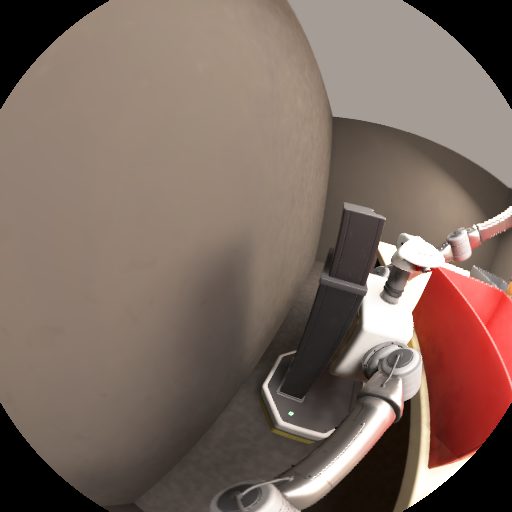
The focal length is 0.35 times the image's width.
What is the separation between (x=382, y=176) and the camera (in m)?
1.773

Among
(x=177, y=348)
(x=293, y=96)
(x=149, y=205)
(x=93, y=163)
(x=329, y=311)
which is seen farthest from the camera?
(x=293, y=96)

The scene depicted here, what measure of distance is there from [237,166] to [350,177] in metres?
2.261

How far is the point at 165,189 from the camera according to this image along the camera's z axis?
9.03 inches

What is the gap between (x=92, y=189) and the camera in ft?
0.430

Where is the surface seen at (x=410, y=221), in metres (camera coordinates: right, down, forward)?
(2.124, -0.474, 1.759)

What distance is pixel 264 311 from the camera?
0.853 m

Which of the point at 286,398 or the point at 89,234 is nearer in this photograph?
the point at 89,234

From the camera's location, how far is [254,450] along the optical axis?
50.6 centimetres

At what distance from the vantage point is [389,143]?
1.542 m

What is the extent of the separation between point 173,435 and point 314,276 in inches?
85.57

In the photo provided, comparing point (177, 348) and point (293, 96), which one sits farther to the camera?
point (293, 96)

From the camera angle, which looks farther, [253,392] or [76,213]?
[253,392]

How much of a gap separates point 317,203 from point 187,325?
5.221ft

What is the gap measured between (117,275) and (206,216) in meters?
0.197

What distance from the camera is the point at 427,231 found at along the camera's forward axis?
64.99 inches

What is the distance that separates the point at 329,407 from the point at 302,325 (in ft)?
2.839

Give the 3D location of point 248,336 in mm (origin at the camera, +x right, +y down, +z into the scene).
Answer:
(-33, 359, 736)

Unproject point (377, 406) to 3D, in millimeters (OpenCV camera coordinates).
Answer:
(205, 254, 171)

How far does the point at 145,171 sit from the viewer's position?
0.620ft

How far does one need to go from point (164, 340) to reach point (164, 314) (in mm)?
62

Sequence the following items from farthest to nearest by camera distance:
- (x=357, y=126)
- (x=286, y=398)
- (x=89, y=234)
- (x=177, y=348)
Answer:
1. (x=357, y=126)
2. (x=286, y=398)
3. (x=177, y=348)
4. (x=89, y=234)

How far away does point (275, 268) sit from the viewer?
0.829 m
